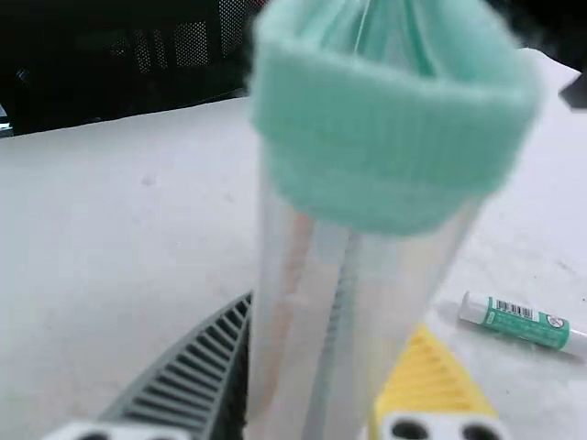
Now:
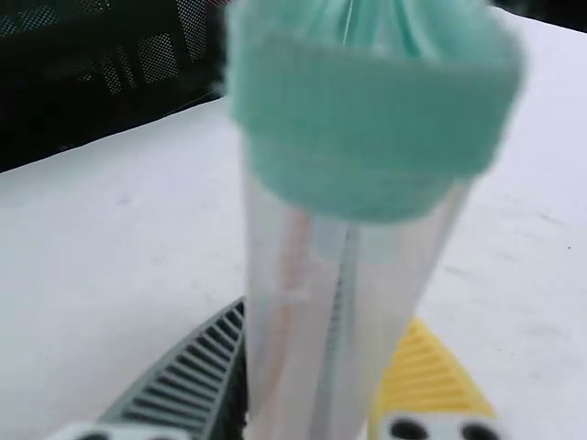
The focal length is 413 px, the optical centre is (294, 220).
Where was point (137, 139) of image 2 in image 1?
[164, 122]
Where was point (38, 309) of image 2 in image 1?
[48, 277]
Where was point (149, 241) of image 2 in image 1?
[167, 226]
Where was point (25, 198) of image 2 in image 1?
[46, 163]
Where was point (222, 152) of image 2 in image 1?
[248, 149]
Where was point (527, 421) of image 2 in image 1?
out of view
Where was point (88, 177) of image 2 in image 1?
[112, 152]
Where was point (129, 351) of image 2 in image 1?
[137, 333]
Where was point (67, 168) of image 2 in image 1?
[92, 140]
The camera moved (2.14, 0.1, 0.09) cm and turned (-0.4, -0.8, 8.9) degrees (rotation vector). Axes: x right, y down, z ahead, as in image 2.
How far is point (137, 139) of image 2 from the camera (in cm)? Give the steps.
In image 1: (164, 122)
Lens distortion: small
With the camera's turn undone = (164, 122) rotated by (0.4, 0.8, -8.9) degrees = (156, 140)
Parallax in x = 156 - 137 = 19 px
Pixels from centre = 156 - 294 = -138 px
Depth = (focal length × move right - pixels from centre × move ahead) / parallax = (413 × 2.14 - (-138) × 0.09) / 19 = (883.82 - (-12.42)) / 19 = 896.24 / 19 = 47.2 cm
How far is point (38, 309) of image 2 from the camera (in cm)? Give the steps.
In image 1: (48, 277)
Lens distortion: small
With the camera's turn undone = (48, 277) rotated by (0.4, 0.8, -8.9) degrees = (67, 310)
Parallax in x = 67 - 38 = 29 px
Pixels from centre = 67 - 294 = -227 px
Depth = (focal length × move right - pixels from centre × move ahead) / parallax = (413 × 2.14 - (-227) × 0.09) / 29 = (883.82 - (-20.43)) / 29 = 904.25 / 29 = 31.2 cm
